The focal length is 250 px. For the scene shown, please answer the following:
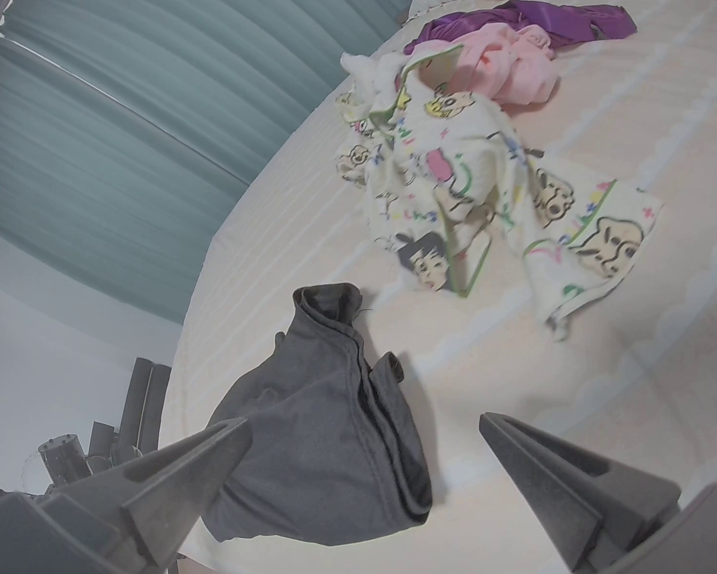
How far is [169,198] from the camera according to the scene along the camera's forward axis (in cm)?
140.8

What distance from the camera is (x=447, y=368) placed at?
0.159 metres

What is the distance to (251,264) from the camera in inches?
21.59

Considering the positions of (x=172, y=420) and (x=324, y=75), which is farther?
(x=324, y=75)

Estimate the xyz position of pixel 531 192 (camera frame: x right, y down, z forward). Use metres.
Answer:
(0.122, -0.068, 0.151)

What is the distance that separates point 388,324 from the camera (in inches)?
8.28

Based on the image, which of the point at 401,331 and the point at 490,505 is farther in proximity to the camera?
the point at 401,331

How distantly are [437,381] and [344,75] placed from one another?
1623 millimetres

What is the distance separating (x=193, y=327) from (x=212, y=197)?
1.129m

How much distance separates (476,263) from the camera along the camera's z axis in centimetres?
17.8

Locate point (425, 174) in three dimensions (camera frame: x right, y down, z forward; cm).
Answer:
(4.8, -8.1, 17.1)

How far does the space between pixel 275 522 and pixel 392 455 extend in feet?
0.498

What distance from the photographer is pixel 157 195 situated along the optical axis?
53.91 inches

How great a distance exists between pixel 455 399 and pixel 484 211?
131 millimetres

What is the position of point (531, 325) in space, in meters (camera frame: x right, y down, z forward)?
(0.105, 0.022, 0.133)

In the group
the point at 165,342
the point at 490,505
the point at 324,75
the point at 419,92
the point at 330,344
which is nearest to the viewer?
the point at 490,505

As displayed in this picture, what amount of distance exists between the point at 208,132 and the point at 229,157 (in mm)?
201

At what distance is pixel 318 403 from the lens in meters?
0.205

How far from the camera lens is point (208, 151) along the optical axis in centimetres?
129.1

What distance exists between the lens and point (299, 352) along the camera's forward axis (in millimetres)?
247

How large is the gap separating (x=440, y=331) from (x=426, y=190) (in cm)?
10.6

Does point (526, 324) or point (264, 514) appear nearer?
point (526, 324)

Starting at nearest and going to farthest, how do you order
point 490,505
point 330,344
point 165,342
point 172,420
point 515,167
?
1. point 490,505
2. point 515,167
3. point 330,344
4. point 172,420
5. point 165,342
